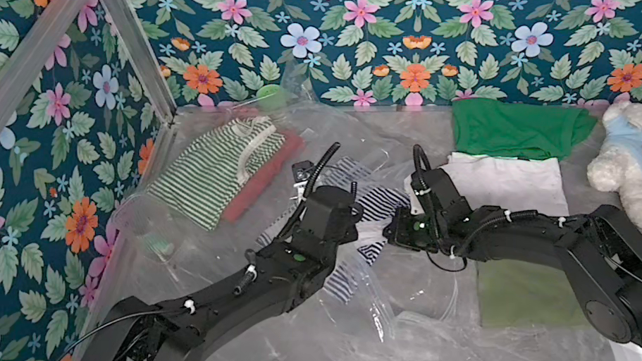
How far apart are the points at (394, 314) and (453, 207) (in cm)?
18.5
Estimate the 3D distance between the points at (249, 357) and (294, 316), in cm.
9.7
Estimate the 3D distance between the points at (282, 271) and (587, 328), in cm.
35.8
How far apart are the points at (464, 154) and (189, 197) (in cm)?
57.4
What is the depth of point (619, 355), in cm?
59.0
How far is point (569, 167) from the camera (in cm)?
112.1
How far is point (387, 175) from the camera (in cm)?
101.4
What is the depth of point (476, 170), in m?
1.081
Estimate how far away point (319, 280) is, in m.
0.677
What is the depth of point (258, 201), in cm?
105.2
